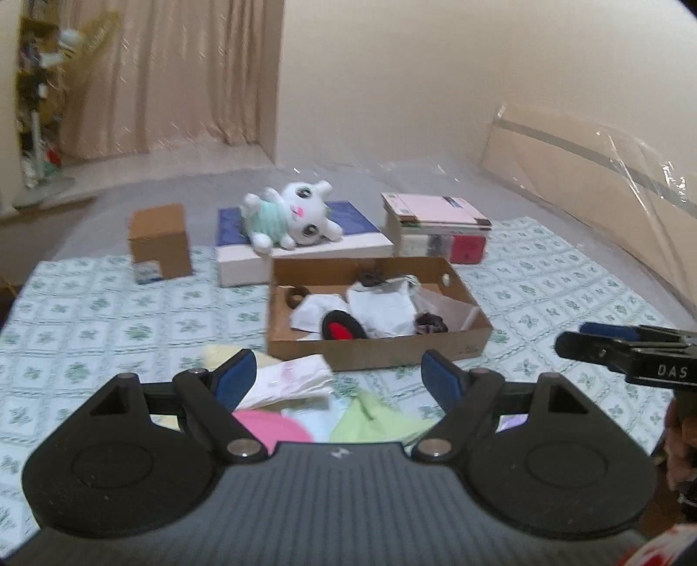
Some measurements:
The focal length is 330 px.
<question>distance the blue-topped box at pixel (305, 248) and the green-patterned bedspread at pixel (109, 318)
[A] 21 cm
[B] 11 cm
[C] 40 cm
[D] 6 cm</question>
<answer>[C] 40 cm</answer>
<question>Depth order question: does the green-patterned bedspread at pixel (109, 318) come after the blue-topped box at pixel (305, 248) going away from the camera?
[A] No
[B] Yes</question>
<answer>[A] No</answer>
<question>Give me the direct distance from the white plush toy at pixel (290, 216) to the spot at pixel (241, 25).
[A] 99 cm
[B] 300 cm
[C] 57 cm
[D] 172 cm</question>
<answer>[D] 172 cm</answer>
